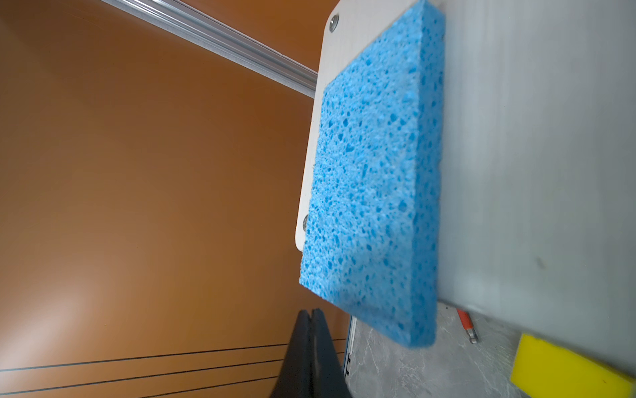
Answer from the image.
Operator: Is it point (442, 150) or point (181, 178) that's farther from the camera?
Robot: point (181, 178)
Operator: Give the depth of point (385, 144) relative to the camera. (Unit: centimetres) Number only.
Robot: 9.3
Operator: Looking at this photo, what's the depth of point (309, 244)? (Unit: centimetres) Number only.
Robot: 13.3
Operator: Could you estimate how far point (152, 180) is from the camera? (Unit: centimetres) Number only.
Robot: 43.2
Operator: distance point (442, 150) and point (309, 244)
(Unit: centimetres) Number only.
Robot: 8.2
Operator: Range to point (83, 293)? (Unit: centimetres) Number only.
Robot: 39.0
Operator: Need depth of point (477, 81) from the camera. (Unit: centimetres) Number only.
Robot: 7.7
